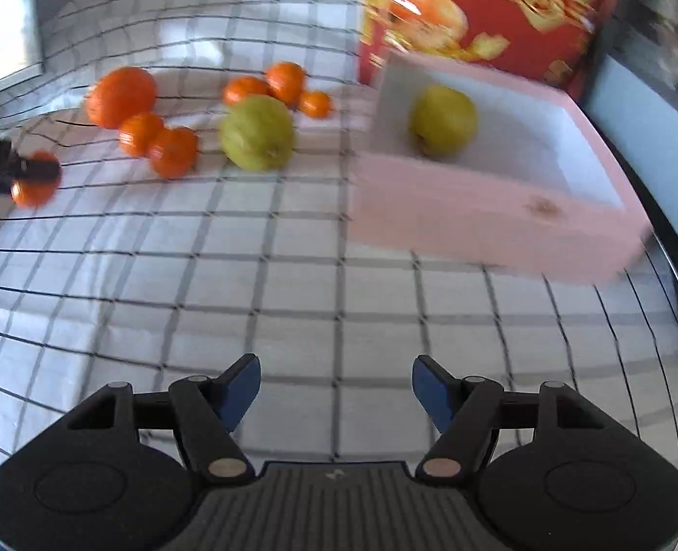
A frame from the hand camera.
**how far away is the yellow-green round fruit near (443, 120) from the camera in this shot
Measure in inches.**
10.0 inches

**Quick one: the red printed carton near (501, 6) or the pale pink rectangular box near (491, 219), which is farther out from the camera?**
the red printed carton

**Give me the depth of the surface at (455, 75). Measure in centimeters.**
29.8 centimeters

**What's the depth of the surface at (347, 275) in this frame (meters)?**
0.219 meters

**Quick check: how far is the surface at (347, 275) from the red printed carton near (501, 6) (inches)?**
11.4 inches

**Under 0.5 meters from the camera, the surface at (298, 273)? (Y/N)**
Y

